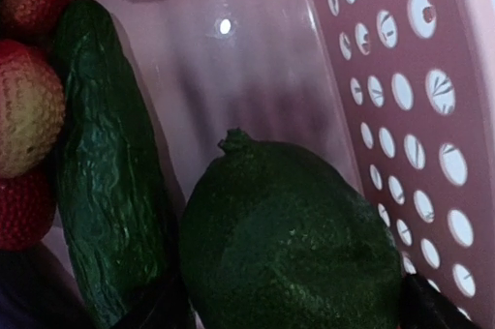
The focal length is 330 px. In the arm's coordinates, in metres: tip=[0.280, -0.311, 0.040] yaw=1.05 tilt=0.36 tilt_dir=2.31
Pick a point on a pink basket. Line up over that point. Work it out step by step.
Pink basket: pixel (330, 27)
Spot straight below the gripper: (293, 291)
Gap right in the image ~ 0.016 m
Gap up in the image ~ 0.083 m
Image right, in the arm's axes = (cos(yaw), sin(yaw)) = (cos(1.05), sin(1.05)) = (0.498, 0.867)
Image up, in the arm's axes = (-sin(yaw), cos(yaw)) = (-0.867, 0.498)
Move = gap right * image right + gap up * image up = 0.016 * (0.498, 0.867) + 0.083 * (-0.867, 0.498) = (-0.064, 0.055) m
Goal = tip + move = (0.280, -0.311) + (-0.064, 0.055) = (0.216, -0.256) m
Distance to move = sqrt((-0.064)**2 + 0.055**2) = 0.084 m
Lined up before moving (within 0.02 m)? 0.084 >= 0.02, so no
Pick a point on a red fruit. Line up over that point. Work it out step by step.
Red fruit: pixel (20, 205)
Spot straight below the gripper: (293, 291)
Gap right in the image ~ -0.085 m
Gap up in the image ~ 0.028 m
Image right, in the arm's axes = (cos(yaw), sin(yaw)) = (cos(1.05), sin(1.05)) = (0.498, 0.867)
Image up, in the arm's axes = (-sin(yaw), cos(yaw)) = (-0.867, 0.498)
Move = gap right * image right + gap up * image up = -0.085 * (0.498, 0.867) + 0.028 * (-0.867, 0.498) = (-0.067, -0.060) m
Goal = tip + move = (0.280, -0.311) + (-0.067, -0.060) = (0.213, -0.371) m
Distance to move = sqrt((-0.067)**2 + (-0.060)**2) = 0.090 m
Lined up before moving (within 0.02 m)? 0.090 >= 0.02, so no
